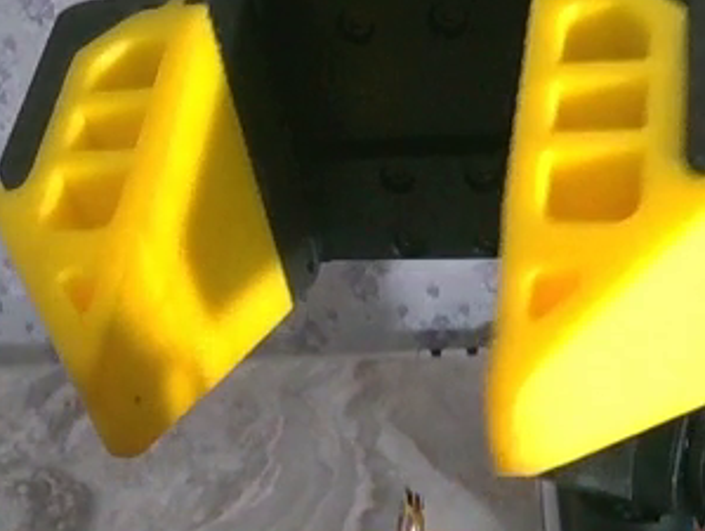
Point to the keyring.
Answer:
(411, 525)

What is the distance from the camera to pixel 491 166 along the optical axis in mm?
163

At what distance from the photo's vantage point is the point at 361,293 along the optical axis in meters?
0.81

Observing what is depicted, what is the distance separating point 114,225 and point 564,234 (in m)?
0.06

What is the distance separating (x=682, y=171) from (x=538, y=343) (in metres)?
0.03

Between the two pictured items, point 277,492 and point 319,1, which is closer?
point 319,1

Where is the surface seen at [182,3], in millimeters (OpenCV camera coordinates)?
(-26, -39, 140)

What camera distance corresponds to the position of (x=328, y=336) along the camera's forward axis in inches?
32.74

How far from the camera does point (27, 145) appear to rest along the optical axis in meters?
0.13

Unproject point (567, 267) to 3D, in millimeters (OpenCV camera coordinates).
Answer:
(22, 0, 95)

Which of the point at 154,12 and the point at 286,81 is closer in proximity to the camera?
the point at 154,12

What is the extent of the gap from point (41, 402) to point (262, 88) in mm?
638

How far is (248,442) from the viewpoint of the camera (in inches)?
25.95

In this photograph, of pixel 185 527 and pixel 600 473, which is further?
pixel 185 527

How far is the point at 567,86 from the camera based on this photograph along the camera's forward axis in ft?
0.36

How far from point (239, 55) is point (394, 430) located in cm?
52.5

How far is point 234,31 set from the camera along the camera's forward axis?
0.481ft

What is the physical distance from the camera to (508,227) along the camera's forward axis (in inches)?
3.94
